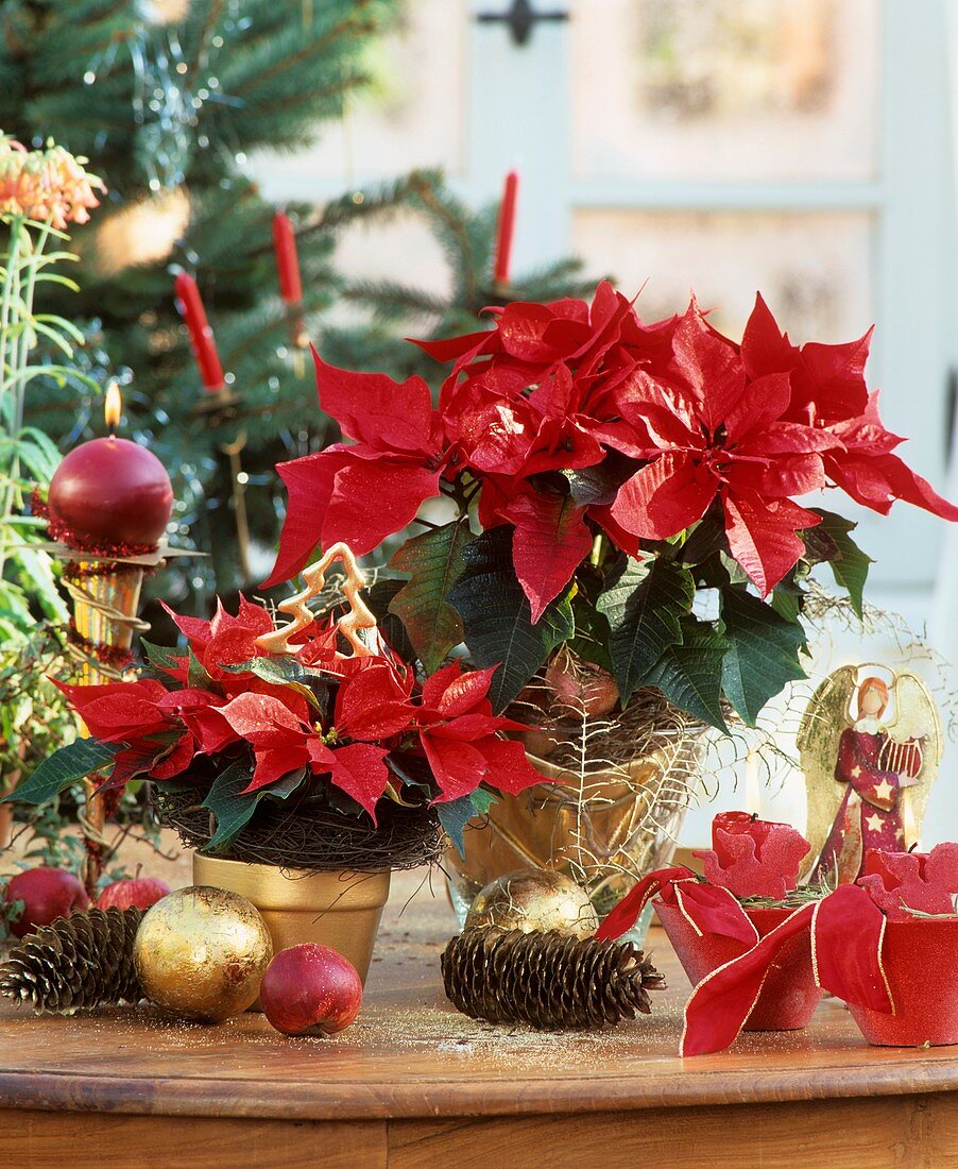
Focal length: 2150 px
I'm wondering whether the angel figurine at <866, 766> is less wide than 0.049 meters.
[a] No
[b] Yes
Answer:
a
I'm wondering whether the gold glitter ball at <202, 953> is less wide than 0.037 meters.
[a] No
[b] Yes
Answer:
a
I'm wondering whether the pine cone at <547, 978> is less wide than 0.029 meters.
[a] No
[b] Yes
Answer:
a
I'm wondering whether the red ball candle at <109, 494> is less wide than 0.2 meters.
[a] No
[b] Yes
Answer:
b
